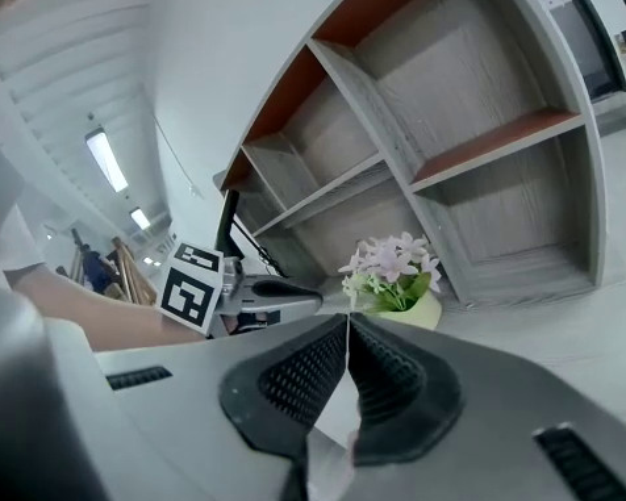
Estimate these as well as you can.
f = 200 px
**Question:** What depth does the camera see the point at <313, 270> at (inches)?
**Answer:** Roughly 34.6 inches.

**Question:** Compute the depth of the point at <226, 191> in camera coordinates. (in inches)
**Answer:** It's roughly 28.5 inches from the lens.

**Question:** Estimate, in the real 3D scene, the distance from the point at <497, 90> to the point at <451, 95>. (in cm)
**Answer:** Around 7.9 centimeters.

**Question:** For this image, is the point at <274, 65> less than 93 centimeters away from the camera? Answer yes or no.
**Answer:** yes

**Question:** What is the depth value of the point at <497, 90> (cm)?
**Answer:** Approximately 16.2 centimeters.

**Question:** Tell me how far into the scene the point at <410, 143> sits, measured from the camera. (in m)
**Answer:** Its depth is about 0.300 meters.

